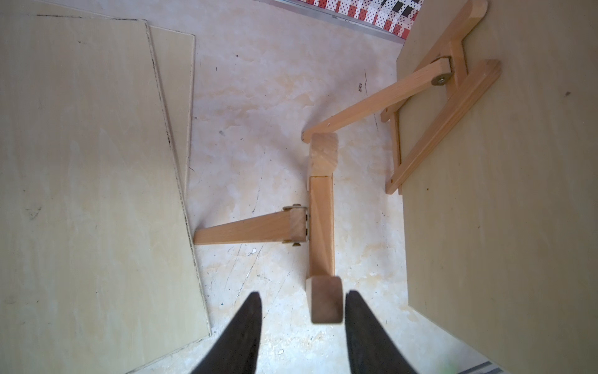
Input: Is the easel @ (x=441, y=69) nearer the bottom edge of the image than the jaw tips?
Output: Nope.
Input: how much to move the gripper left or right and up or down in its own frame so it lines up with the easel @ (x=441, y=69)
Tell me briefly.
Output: Go 15.2 cm to the right and 9.0 cm up.
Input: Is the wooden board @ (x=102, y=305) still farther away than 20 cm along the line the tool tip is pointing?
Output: nope
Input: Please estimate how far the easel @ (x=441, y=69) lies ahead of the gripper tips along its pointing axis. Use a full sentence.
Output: Along the tool axis, the easel @ (x=441, y=69) sits beyond the tool tip by 19.6 cm.
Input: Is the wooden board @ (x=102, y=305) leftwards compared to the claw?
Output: yep
